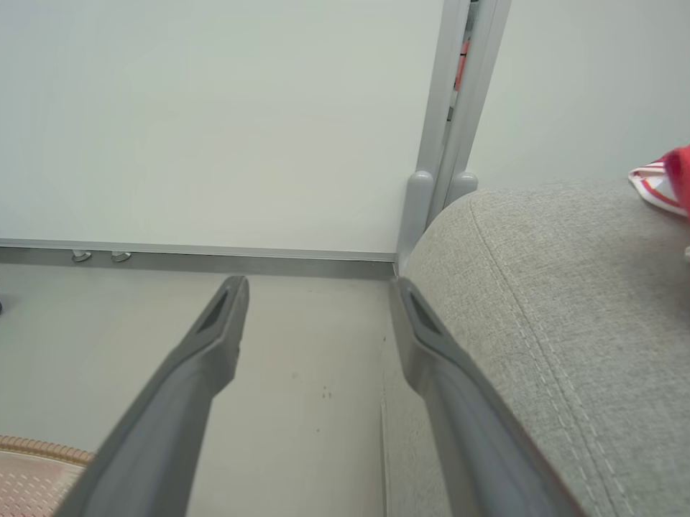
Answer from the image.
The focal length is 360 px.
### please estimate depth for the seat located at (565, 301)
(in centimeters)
about 18.2 cm

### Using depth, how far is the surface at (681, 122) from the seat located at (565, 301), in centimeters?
about 54.3 cm

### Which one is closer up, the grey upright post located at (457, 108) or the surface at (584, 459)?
the surface at (584, 459)

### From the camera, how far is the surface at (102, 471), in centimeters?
about 5.1 cm

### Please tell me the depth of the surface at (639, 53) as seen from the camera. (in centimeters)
about 47.0 cm

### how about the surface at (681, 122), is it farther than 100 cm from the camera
no

